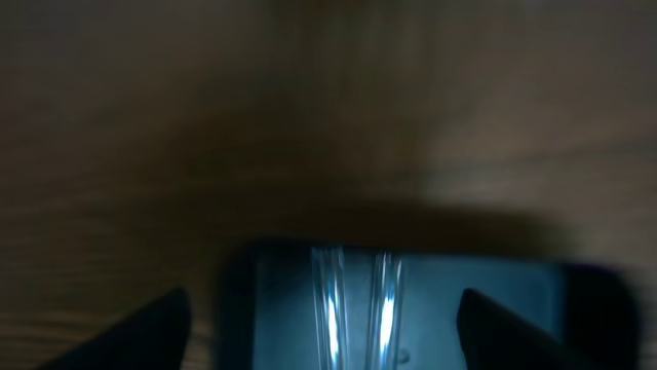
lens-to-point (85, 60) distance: 18.4 cm.
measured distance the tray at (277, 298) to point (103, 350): 11.9 cm.
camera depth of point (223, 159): 18.2 cm.
